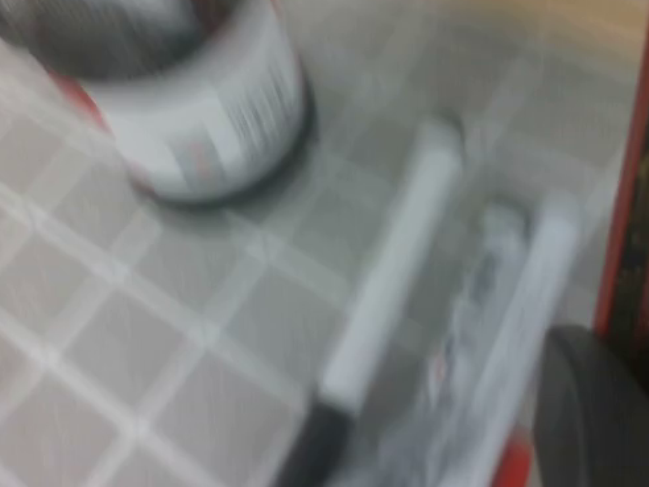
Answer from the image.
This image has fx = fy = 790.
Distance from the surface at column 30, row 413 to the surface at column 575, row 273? approx. 8.0 in
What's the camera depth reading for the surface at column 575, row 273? approx. 10.9 in
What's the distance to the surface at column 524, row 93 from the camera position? approx. 12.5 in
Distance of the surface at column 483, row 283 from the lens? approx. 11.0 in
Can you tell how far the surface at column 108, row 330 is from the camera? approx. 12.1 in
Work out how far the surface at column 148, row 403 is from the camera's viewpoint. approx. 11.4 in
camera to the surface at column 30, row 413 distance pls approx. 11.6 in
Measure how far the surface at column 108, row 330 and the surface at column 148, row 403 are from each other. approx. 1.4 in
